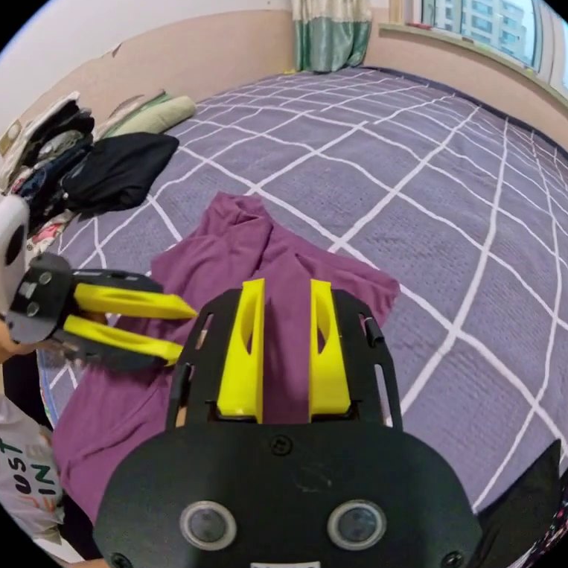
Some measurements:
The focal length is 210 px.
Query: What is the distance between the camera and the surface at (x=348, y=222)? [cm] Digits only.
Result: 28.7
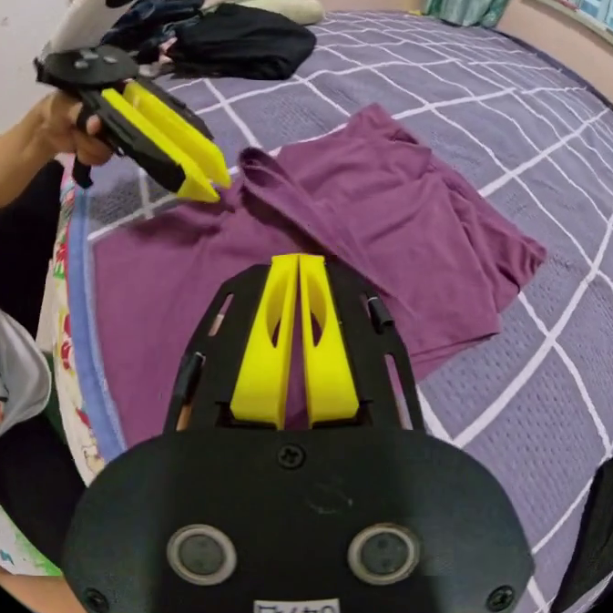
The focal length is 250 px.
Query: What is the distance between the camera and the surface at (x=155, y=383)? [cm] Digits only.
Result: 18.9
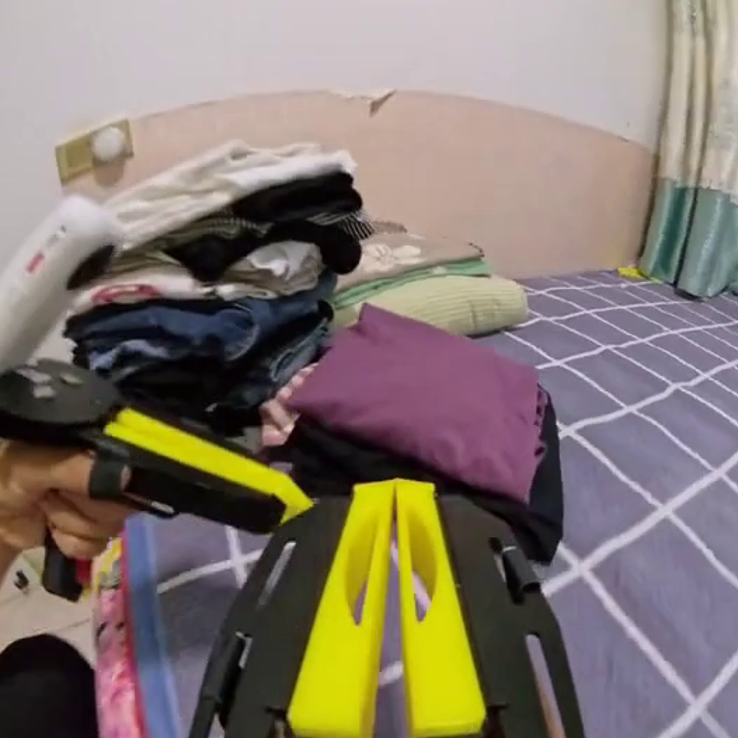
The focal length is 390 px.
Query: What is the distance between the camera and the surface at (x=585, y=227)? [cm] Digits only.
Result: 130.9
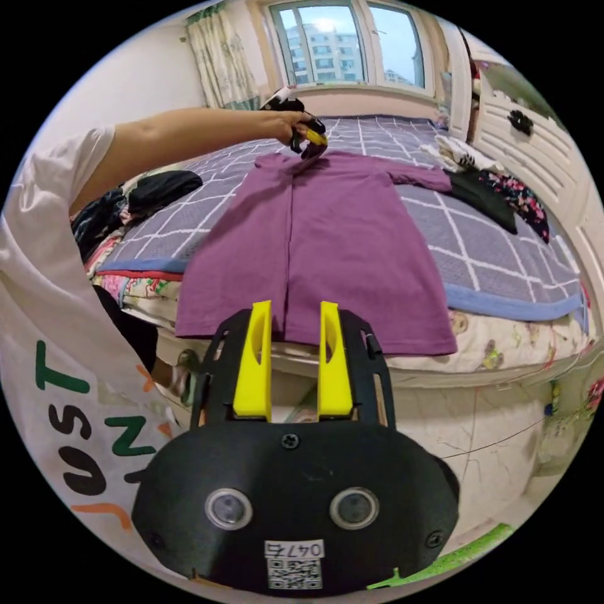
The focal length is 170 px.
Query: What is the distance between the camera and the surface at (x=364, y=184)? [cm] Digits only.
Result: 34.6
